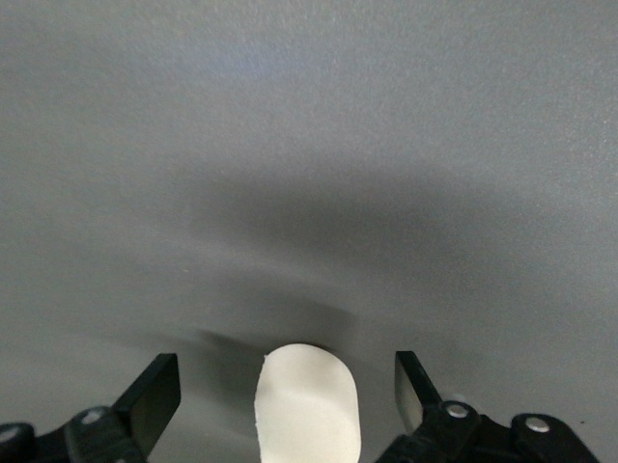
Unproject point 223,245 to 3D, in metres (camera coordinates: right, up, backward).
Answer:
(-0.037, -0.004, -0.158)

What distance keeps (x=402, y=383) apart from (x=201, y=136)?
0.12 m

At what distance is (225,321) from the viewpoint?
0.560ft

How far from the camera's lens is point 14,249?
16.3cm

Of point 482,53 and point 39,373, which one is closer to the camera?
point 482,53

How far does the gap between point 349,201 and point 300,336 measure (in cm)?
6.7

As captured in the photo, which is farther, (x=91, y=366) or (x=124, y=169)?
(x=91, y=366)

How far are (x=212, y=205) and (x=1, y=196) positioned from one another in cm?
8.9

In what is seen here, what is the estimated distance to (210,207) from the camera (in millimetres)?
153

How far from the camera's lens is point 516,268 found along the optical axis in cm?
15.6

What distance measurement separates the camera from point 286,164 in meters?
0.15

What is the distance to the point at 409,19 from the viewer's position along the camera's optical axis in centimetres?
12.7

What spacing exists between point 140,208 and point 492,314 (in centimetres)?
15.8

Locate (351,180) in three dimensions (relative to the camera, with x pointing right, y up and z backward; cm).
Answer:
(1.6, 2.1, -14.7)

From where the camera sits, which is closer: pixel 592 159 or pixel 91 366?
pixel 592 159

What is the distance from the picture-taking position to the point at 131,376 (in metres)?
0.18

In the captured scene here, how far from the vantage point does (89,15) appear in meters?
0.13
